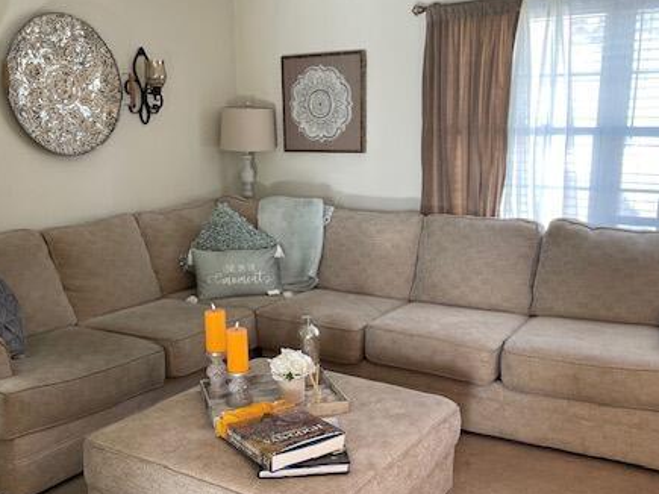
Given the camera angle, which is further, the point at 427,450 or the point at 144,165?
the point at 144,165

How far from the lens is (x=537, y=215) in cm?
378

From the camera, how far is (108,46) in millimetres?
3802

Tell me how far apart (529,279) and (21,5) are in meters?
2.69

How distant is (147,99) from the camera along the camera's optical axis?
13.4 ft

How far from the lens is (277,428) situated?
2.06 metres

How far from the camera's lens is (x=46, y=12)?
11.4ft

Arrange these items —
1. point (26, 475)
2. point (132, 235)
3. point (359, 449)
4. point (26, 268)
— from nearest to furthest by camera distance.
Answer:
point (359, 449) < point (26, 475) < point (26, 268) < point (132, 235)

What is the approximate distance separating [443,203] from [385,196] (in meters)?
0.39

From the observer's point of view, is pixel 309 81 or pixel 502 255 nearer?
pixel 502 255

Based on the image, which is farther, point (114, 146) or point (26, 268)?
point (114, 146)

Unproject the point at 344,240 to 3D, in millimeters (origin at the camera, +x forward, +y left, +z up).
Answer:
(4014, -82, 36)

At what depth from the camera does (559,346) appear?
295cm

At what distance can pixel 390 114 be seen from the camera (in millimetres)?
4192

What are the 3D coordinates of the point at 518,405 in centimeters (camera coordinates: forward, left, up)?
(302, -78, -65)

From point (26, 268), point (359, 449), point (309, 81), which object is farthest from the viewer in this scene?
point (309, 81)

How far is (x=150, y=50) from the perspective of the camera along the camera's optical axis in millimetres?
4077

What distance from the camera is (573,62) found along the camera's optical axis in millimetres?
3576

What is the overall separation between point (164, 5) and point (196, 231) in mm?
1279

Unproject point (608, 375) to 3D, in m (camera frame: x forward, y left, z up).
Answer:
(2.79, -1.06, -0.49)

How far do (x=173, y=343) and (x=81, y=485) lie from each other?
2.23ft

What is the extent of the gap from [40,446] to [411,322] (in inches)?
64.5

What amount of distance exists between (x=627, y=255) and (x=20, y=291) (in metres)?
2.65
